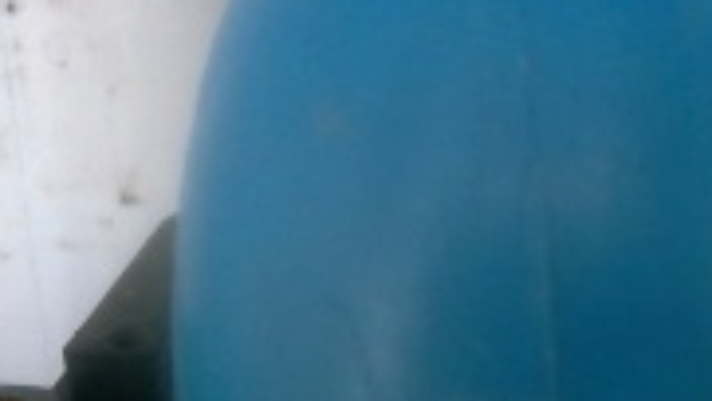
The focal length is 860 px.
camera to the spot at (356,202) distance pls
In m, please. -> 0.069 meters
Estimate the camera's range to the spot at (415,147). In m, please. -> 0.069 meters
Camera distance of the spot at (615,127)? In m, please. -> 0.068 meters
Compute the depth of the spot at (143,312) in camera coordinates. In m, please. -> 0.085 meters
Is the spot at (615,123) less than 0.2 meters out from the lens? Yes or no? -> Yes
How far from the camera would you say the spot at (458,249) is? In m, please. -> 0.066 meters
I need to know if the spot at (462,292) is closer than 0.052 meters to the camera. Yes or no? -> No
Give me the direct distance from the spot at (462,292) to the spot at (458,249). In m, please. -> 0.003 meters
